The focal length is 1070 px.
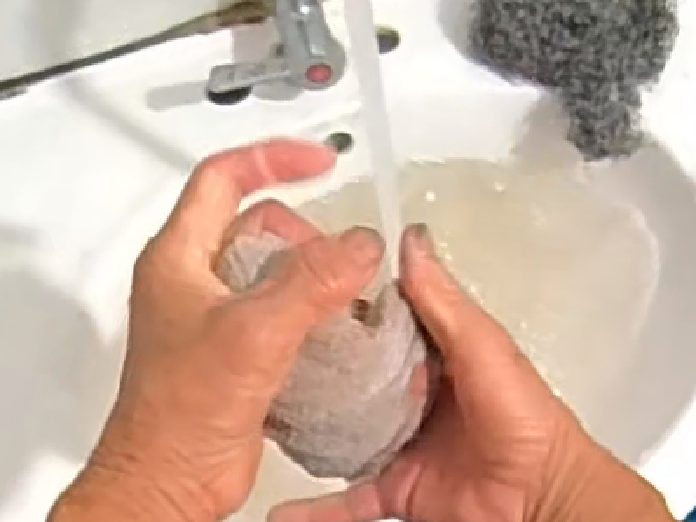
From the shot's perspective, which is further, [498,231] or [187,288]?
[498,231]

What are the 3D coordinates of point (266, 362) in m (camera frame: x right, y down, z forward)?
(-0.026, 0.033, 0.357)

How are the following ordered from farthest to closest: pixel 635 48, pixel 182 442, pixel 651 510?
pixel 635 48, pixel 651 510, pixel 182 442

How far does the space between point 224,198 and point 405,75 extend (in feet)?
1.063

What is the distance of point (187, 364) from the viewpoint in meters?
0.358

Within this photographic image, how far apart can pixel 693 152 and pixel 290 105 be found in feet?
0.831

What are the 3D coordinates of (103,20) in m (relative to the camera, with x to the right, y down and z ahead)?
(-0.146, -0.145, 0.669)

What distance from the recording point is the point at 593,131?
0.640 m

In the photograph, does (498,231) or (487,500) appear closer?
(487,500)

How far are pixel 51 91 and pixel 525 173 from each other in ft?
0.996

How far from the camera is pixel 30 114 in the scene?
0.684 meters

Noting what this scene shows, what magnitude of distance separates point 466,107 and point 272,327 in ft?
1.246

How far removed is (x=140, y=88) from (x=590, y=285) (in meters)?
0.313

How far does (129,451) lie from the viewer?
1.169 ft

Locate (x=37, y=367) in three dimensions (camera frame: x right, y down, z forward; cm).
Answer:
(-17.0, 5.9, 61.7)

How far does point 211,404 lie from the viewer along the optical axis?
1.160 ft

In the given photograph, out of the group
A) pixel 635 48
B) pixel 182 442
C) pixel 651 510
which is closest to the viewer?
pixel 182 442

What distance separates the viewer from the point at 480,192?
0.714 m

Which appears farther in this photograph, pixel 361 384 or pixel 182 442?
pixel 361 384

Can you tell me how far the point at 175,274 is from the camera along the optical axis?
37.6 cm

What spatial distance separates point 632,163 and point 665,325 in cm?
10.6

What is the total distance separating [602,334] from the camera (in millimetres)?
683

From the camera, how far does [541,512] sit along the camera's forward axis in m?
0.408
